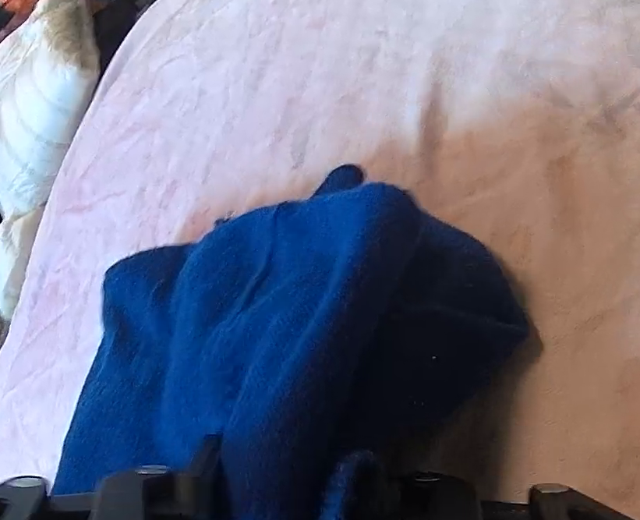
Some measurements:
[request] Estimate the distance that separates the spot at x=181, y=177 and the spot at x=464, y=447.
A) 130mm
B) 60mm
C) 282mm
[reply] C)
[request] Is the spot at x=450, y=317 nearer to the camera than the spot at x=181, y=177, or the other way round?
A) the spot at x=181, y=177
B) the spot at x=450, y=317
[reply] B)
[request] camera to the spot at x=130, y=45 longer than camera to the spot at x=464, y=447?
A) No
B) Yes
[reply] B)
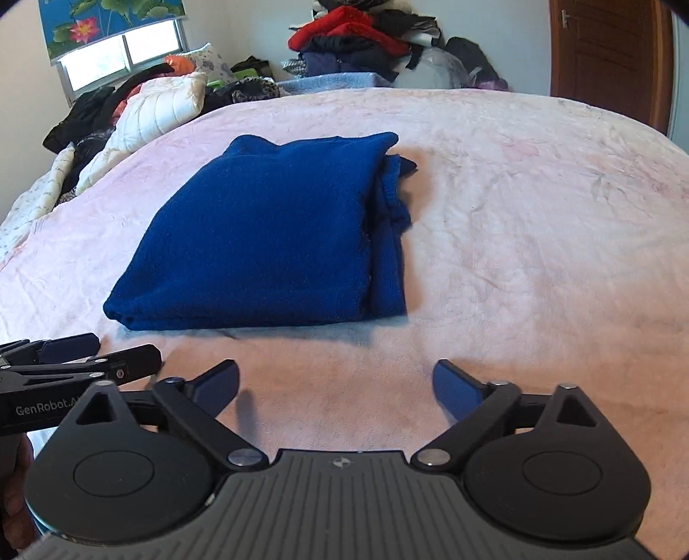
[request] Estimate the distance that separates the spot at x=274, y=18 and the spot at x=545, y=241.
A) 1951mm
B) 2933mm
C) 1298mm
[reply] B)
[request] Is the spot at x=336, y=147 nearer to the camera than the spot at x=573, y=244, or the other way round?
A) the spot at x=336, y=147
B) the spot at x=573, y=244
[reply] B)
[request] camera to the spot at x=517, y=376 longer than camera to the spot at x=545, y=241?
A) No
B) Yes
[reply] A)
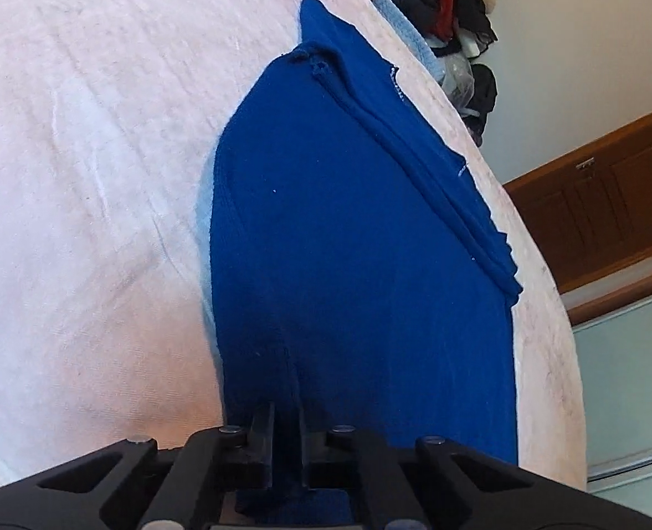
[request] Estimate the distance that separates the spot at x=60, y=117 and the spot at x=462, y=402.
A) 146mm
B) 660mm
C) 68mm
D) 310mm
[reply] D)
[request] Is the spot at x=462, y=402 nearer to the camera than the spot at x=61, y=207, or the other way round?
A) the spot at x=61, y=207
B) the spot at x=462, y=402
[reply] A)
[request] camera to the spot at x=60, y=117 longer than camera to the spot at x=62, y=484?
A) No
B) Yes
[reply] B)
